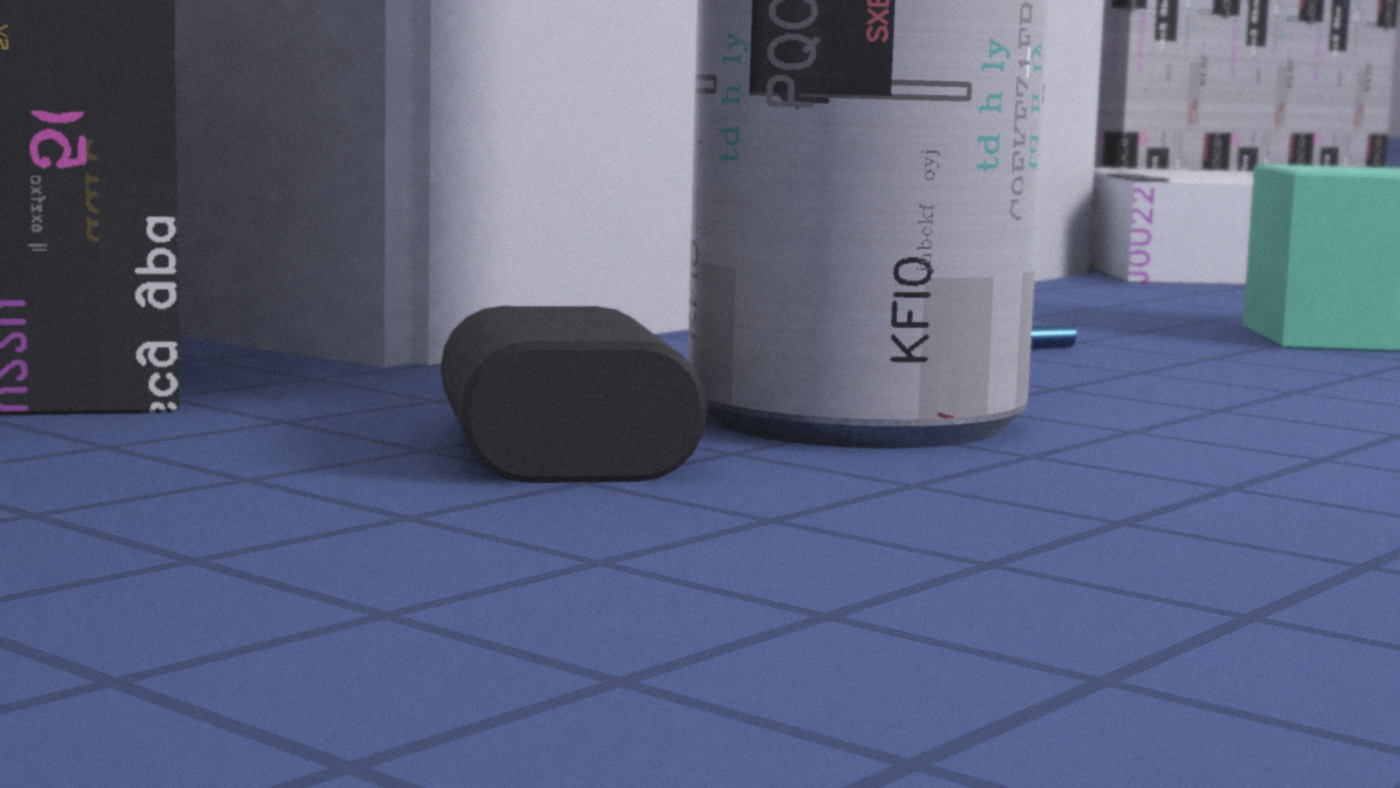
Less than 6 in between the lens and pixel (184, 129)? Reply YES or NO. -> NO
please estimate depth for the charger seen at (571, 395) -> The camera is separated from the charger seen at (571, 395) by 10.1 in.
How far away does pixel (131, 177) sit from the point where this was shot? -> The image puts pixel (131, 177) at a depth of 11.6 in.
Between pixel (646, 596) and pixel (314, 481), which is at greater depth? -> From the camera's viewpoint, the farther of pixel (646, 596) and pixel (314, 481) is pixel (314, 481).
